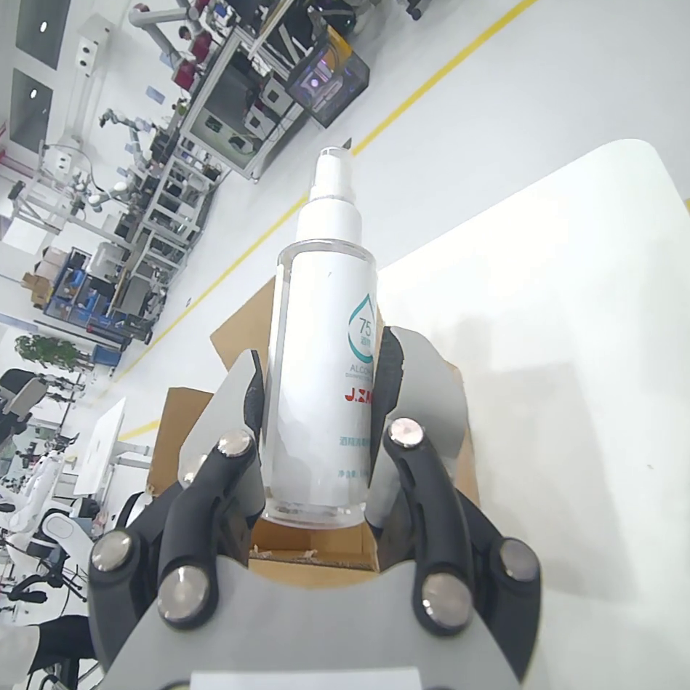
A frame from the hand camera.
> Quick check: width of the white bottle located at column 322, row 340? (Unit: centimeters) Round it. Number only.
4
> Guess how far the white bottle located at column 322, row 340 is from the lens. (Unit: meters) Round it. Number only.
0.11
